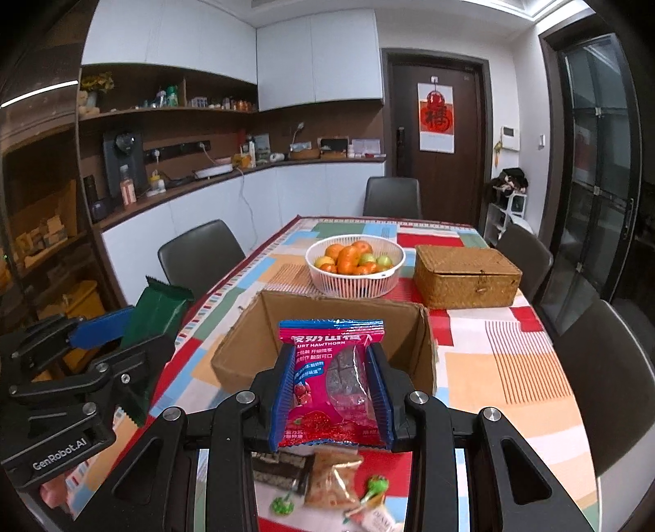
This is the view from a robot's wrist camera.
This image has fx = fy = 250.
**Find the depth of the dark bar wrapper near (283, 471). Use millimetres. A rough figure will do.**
Approximately 243 millimeters.

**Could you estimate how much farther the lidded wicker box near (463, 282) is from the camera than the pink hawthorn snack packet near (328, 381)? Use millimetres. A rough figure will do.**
Approximately 389 millimeters.

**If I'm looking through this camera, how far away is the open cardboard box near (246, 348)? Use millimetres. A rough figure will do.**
Approximately 310 millimeters.

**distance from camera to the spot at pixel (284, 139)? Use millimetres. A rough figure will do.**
Approximately 2013 millimeters.

